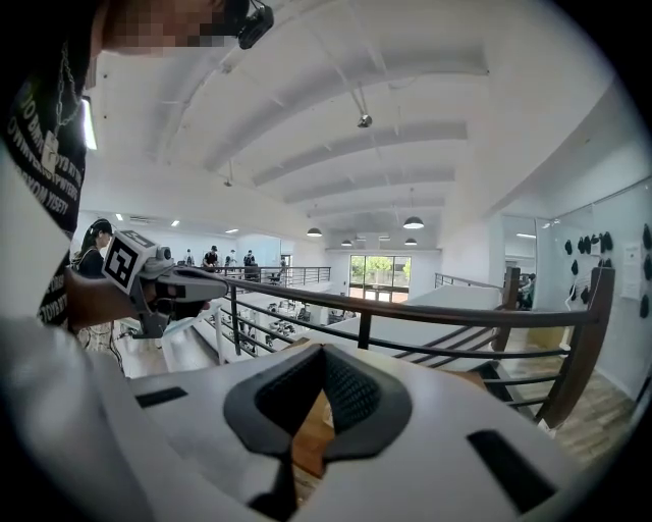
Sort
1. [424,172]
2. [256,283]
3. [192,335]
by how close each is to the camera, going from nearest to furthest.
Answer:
[256,283]
[192,335]
[424,172]

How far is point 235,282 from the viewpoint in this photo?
1411 millimetres

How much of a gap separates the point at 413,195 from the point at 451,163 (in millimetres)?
1696

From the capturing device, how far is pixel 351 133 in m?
2.43

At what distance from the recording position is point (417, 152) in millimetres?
2632

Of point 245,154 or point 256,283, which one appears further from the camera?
point 245,154

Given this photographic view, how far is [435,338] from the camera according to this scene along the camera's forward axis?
67.78 inches

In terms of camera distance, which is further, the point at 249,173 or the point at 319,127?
the point at 249,173

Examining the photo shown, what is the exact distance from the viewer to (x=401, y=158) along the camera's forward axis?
9.692 feet

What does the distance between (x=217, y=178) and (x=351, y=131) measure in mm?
3673

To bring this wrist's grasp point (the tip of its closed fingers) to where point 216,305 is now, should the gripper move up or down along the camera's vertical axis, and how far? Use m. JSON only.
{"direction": "down", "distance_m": 0.346}

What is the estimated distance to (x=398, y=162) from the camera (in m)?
3.13

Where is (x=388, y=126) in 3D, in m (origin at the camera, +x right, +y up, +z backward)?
(1.142, 2.555, -2.153)

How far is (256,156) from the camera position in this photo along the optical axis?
3.07 meters

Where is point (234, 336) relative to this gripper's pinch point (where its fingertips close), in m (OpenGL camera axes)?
(-1.007, -0.734, -1.371)

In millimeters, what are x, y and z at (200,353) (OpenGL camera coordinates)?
(-1626, -1125, -1499)

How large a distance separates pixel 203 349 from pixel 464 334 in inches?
136.32

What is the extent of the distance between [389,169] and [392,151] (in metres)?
0.73

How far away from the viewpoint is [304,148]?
293.7 cm

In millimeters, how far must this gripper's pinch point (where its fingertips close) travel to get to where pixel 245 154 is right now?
4328

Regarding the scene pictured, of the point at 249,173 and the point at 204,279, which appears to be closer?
the point at 204,279

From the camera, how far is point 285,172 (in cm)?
363.4

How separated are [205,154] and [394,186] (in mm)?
4881

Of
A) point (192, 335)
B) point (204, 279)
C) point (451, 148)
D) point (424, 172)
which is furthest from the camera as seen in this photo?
point (424, 172)

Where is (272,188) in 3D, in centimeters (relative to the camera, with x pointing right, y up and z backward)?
(-180.2, 260.5, -469.1)

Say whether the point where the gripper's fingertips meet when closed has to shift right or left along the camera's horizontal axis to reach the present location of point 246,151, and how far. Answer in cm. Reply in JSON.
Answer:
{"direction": "left", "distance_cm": 183.2}

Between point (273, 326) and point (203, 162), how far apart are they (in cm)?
571.8
